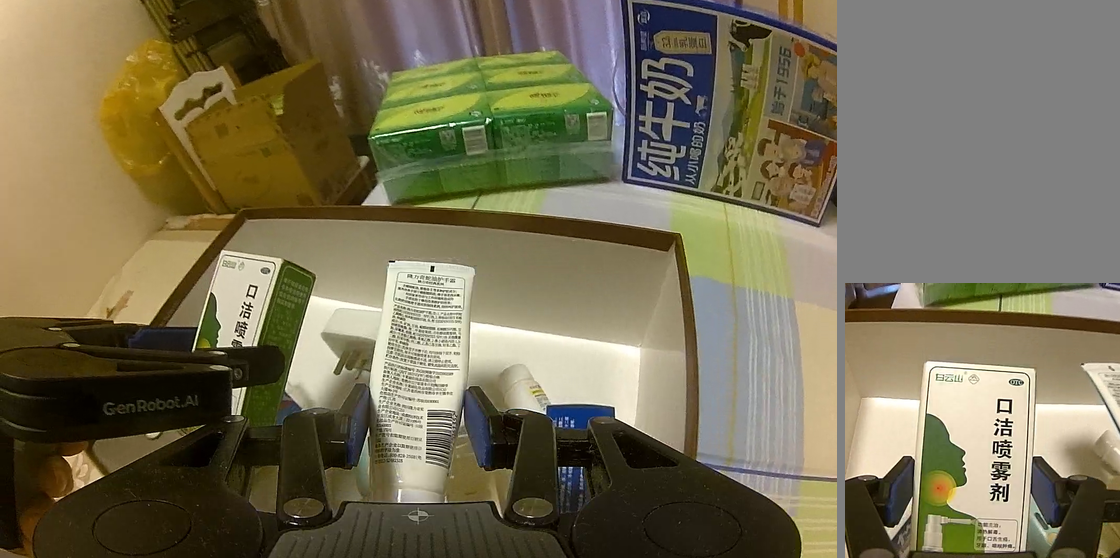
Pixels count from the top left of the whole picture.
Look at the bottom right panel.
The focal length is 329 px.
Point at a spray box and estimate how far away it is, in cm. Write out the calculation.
Pixel: (975, 456)
Opposite edges: (916, 455), (1031, 463)
Apparent span = sqrt((1031 - 916)**2 + (463 - 455)**2) = 115 px
Real span ~ 5.2 cm
Depth = focal length * real span / apparent span = 329 * 5.2 / 115 = 14.9 cm
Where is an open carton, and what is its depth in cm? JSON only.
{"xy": [1025, 350], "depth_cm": 27.2}
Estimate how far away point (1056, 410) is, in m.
0.332
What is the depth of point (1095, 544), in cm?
6.4
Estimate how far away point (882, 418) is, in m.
0.314
